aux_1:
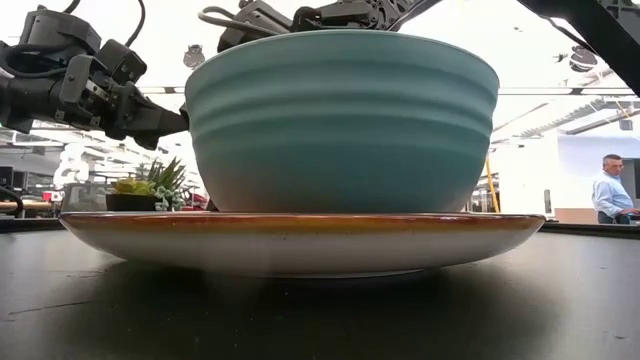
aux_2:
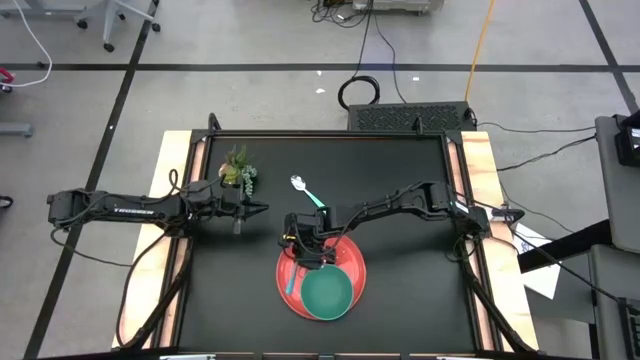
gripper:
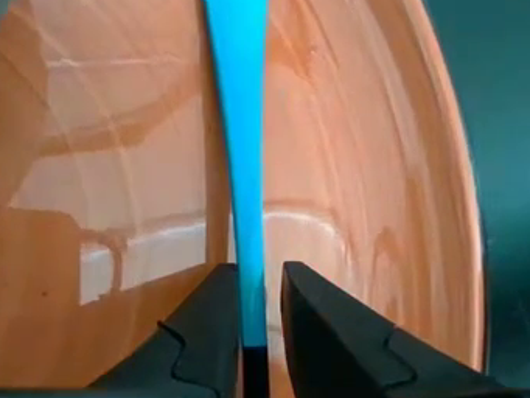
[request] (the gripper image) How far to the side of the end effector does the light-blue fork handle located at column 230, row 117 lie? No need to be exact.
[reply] 6 mm to the left or so.
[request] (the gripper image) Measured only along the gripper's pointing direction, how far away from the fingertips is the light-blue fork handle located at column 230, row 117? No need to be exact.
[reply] Looks like 11 mm.
